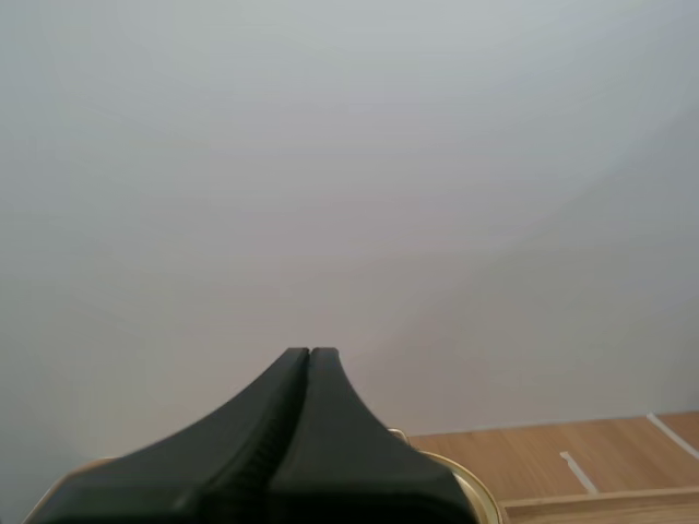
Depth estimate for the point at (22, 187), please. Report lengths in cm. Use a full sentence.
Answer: The point at (22, 187) has a depth from the camera of 46.3cm.
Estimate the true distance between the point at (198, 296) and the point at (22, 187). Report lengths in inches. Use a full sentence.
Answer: As the crow flies, the point at (198, 296) to the point at (22, 187) is 8.7in.
